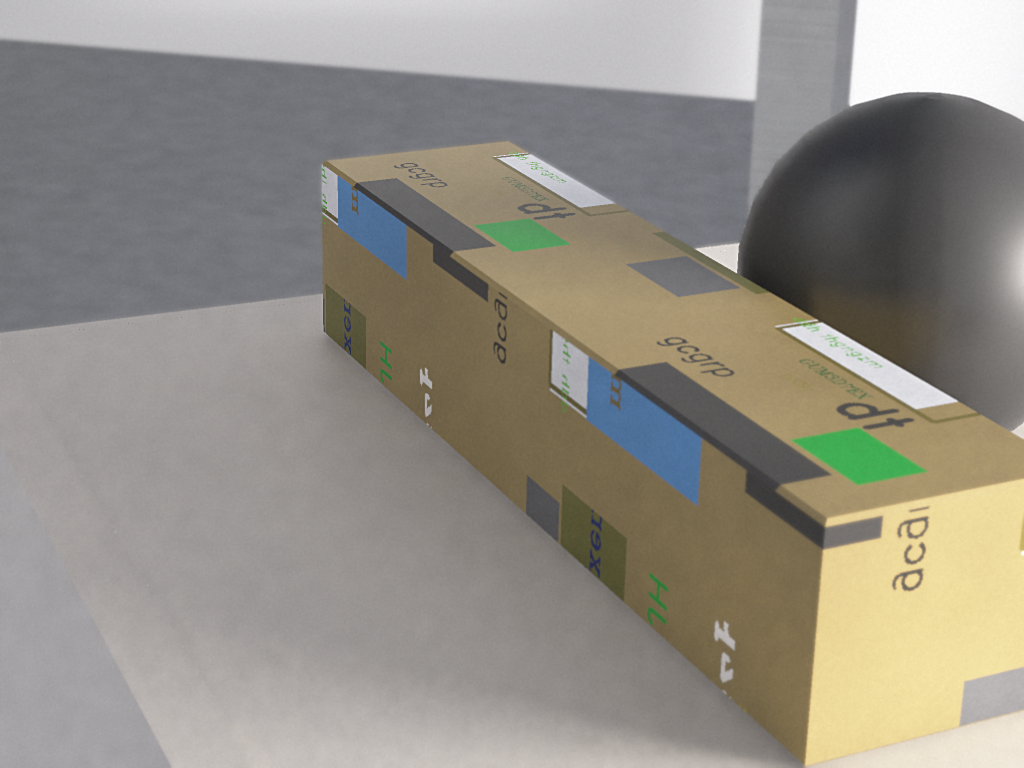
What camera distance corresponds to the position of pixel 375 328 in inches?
16.72

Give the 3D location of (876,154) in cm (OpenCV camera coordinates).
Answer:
(6.3, -4.0, 37.0)

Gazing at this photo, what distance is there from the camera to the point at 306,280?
3830 millimetres

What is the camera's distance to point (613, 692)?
316mm

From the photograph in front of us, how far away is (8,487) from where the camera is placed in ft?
1.29

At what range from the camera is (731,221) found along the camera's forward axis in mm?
4212

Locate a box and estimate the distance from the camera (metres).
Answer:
[693,443], 0.313 metres

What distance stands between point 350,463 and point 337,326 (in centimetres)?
6.0

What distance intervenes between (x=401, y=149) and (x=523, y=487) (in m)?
4.32

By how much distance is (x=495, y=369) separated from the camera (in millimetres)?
374

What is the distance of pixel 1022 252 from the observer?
0.36 metres

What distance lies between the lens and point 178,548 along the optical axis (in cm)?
35.8

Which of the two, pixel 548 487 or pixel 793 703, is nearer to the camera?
pixel 793 703

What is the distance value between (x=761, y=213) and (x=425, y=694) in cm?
11.9

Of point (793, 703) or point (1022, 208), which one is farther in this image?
point (1022, 208)

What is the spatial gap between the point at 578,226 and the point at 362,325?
5.5cm

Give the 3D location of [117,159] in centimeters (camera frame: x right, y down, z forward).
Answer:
(-83.6, -47.6, 452.7)

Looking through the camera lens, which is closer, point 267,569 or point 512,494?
point 267,569
